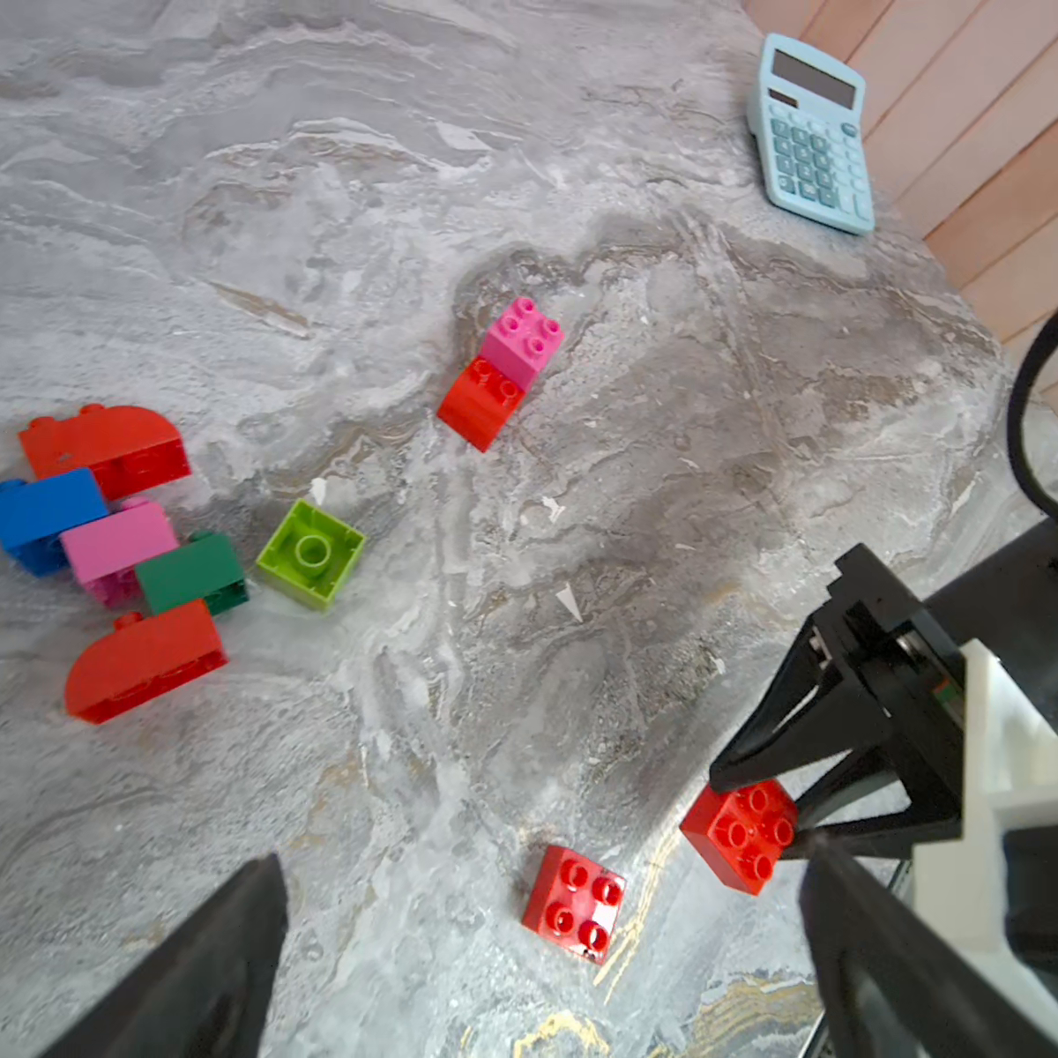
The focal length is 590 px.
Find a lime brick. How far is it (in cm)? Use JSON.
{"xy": [309, 553], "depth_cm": 25.1}
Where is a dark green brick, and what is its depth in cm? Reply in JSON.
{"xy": [189, 571], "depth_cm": 21.5}
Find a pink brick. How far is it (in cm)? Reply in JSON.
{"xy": [117, 546], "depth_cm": 20.9}
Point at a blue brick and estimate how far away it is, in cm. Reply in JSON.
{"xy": [40, 517], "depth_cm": 20.4}
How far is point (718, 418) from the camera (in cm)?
38.7
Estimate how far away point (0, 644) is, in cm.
21.2
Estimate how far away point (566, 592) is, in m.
0.304
